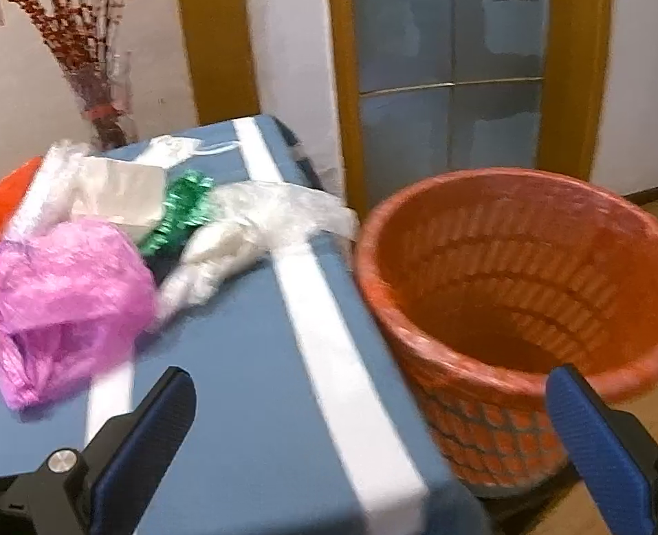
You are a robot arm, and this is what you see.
1. Give the 3D distance separating the orange basket seen at <518, 286> and point <105, 356>.
1: 0.421 meters 2: 0.611 meters 3: 0.885 meters 4: 0.290 meters
1
2. camera to the orange basket seen at <518, 286> distance pls
1: 0.125 meters 2: 0.452 meters 3: 0.066 meters 4: 0.238 meters
2
3. Which one's nearer, point <284, 22> or point <232, 126>?
1: point <232, 126> 2: point <284, 22>
1
4. depth check: point <452, 329> beyond point <383, 59>?
1: No 2: Yes
1
